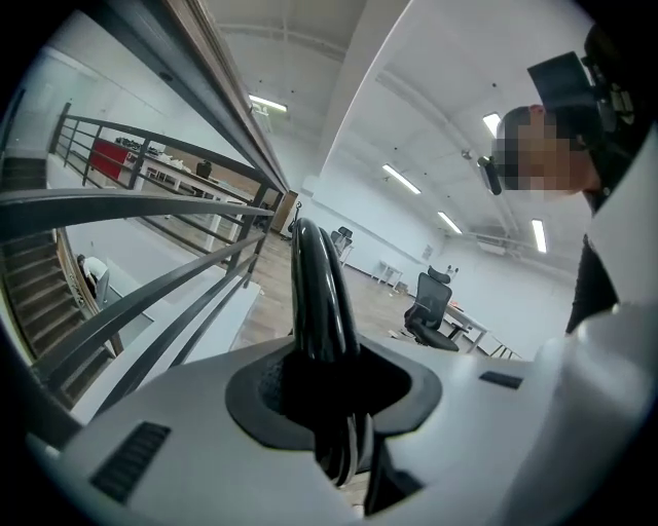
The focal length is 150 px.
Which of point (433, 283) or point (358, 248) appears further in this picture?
point (358, 248)

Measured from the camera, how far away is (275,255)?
2785 millimetres

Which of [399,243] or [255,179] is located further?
[399,243]

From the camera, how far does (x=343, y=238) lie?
3.476 m

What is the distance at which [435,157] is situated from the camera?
271.9 centimetres

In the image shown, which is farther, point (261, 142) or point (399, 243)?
point (399, 243)

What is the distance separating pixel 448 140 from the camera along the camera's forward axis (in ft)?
6.453

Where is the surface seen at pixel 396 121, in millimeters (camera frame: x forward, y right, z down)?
(2372, 1359, -2756)

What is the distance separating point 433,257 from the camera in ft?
19.190

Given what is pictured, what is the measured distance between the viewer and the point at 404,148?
299.2 centimetres

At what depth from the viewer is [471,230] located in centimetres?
447.7

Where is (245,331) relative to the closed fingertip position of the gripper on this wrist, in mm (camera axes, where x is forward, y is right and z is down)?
(817, -578, 448)

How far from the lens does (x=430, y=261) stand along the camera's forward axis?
5885 millimetres

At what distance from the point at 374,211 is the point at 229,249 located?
16.621 ft

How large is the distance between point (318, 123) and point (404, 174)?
2.757 m

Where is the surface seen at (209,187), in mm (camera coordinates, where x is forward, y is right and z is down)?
(1007, -967, -573)

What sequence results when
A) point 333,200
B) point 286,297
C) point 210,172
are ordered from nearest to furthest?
point 286,297 < point 210,172 < point 333,200

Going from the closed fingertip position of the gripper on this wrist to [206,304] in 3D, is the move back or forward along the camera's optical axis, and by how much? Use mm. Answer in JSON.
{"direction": "forward", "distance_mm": 361}

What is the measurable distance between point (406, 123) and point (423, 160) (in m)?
1.094

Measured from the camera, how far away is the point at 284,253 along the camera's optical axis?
10.522 ft

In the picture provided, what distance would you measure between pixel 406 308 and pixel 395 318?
1.408 m

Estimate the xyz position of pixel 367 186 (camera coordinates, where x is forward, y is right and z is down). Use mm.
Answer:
(4704, 1259, -2338)

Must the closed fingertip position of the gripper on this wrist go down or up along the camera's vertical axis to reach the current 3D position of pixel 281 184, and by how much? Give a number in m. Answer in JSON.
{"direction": "up", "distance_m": 0.484}

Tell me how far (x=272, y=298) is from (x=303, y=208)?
11.995ft

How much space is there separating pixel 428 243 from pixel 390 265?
199.3cm

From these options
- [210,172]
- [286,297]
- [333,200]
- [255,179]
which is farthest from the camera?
[333,200]

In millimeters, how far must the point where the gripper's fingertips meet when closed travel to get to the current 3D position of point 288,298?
1641
